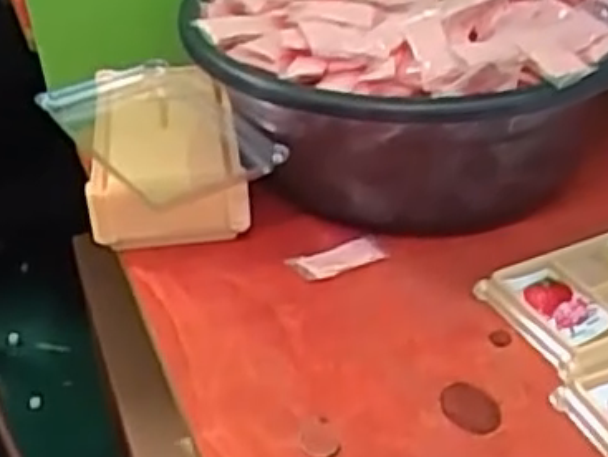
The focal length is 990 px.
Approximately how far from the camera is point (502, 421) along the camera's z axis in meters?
0.43

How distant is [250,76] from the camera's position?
0.49 m

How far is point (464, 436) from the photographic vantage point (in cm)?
42.1

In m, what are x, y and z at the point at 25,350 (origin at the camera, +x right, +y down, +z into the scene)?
(-0.393, 0.172, 1.425)

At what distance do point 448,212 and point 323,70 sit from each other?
3.86 inches

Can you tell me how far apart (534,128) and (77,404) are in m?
0.99

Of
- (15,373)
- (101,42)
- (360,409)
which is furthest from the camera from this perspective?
(15,373)

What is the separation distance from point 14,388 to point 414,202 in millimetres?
1039

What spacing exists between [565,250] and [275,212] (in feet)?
0.52

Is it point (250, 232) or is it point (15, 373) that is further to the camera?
point (15, 373)

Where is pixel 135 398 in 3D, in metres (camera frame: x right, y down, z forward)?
(-0.165, 0.166, 0.983)

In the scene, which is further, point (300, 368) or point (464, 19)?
point (464, 19)

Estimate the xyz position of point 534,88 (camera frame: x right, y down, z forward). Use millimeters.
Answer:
(110, -67, 465)

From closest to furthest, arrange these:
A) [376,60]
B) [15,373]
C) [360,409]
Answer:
[360,409] < [376,60] < [15,373]

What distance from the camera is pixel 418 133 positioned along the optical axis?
0.48 meters

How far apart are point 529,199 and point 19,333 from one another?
1.06 metres

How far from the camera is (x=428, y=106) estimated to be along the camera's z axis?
18.30 inches

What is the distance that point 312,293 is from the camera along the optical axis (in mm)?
504

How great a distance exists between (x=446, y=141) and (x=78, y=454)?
0.98 metres

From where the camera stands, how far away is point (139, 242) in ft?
1.76

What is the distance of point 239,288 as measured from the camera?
1.659 ft

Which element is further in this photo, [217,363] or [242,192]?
[242,192]

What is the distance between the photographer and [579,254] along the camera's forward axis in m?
0.51
